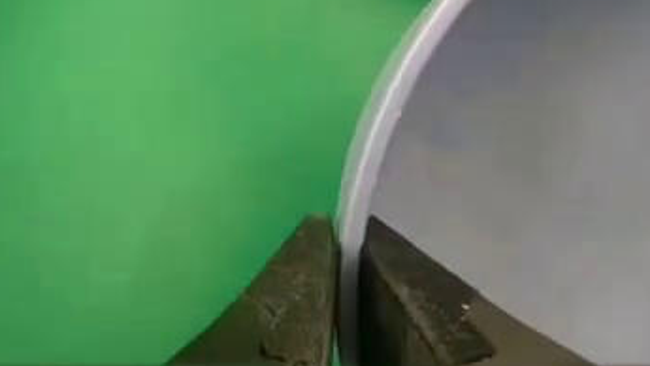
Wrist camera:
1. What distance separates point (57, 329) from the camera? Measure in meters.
0.195 meters
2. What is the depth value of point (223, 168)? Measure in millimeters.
226 millimeters
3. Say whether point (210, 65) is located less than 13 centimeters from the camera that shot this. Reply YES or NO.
NO
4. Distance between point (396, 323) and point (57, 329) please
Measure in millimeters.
156 millimeters
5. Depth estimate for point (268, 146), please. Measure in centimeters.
23.3 centimeters
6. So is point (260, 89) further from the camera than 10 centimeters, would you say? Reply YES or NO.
YES
